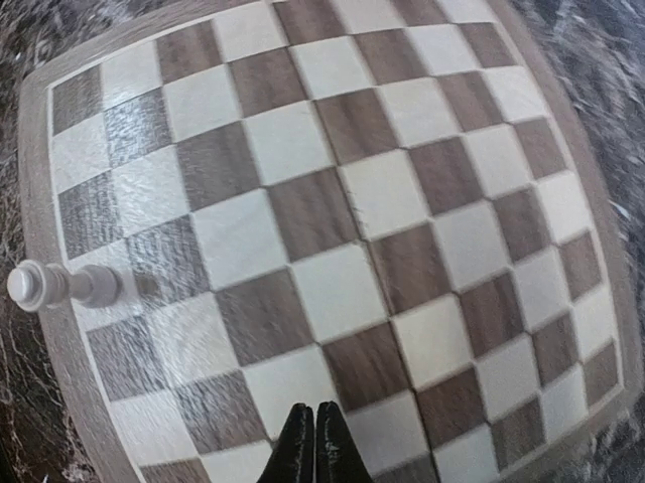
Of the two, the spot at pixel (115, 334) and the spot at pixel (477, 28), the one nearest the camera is the spot at pixel (115, 334).
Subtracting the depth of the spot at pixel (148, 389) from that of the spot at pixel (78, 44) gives 0.043m.
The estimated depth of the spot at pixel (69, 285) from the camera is 0.090m.
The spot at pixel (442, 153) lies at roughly 0.134m from the camera.
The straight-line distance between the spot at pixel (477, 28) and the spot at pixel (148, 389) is 0.231m.
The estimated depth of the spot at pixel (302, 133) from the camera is 0.131m.
